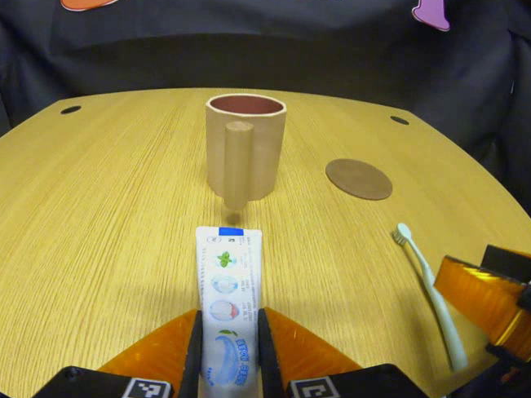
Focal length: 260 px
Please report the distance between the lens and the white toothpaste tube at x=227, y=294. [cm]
From the lens, the white toothpaste tube at x=227, y=294 is about 13.8 centimeters away.
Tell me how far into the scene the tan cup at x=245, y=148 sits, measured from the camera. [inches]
Along the camera's viewing axis, the tan cup at x=245, y=148 is 7.0 inches out.
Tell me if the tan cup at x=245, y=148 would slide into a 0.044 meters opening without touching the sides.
no
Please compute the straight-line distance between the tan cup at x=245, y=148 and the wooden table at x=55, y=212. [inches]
As the crow flies, the tan cup at x=245, y=148 to the wooden table at x=55, y=212 is 8.0 inches.
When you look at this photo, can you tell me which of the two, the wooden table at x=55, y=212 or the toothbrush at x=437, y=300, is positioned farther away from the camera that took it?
Depth comparison of the wooden table at x=55, y=212 and the toothbrush at x=437, y=300: the farther is the wooden table.
